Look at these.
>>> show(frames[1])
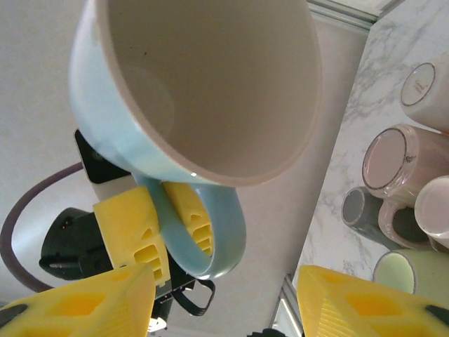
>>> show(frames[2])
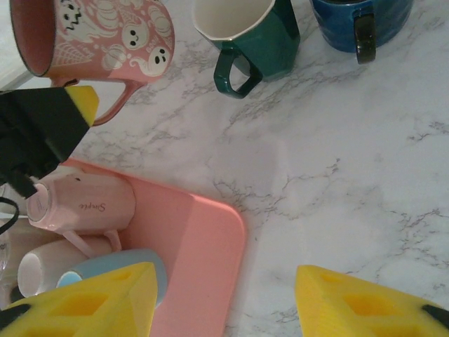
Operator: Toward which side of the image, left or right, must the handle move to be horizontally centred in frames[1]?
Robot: Left.
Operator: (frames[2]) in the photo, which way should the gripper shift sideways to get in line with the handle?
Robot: Right.
